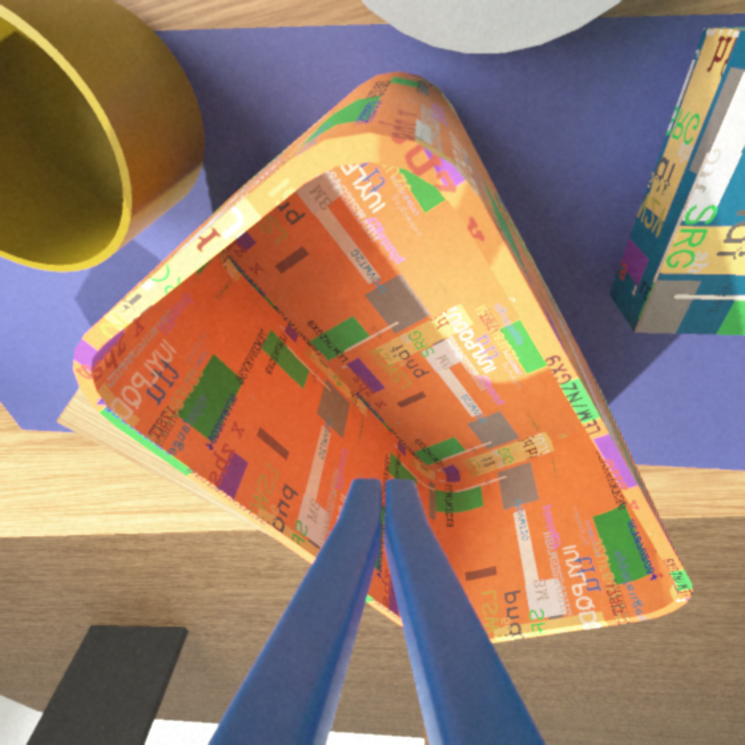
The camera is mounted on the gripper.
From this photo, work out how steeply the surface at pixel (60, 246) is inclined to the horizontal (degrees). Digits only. 90
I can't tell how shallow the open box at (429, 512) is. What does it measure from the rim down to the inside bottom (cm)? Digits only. 11
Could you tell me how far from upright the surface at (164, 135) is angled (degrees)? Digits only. 1
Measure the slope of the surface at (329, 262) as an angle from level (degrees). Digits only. 0
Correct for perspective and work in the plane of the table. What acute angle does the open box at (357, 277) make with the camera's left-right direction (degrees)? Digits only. 54
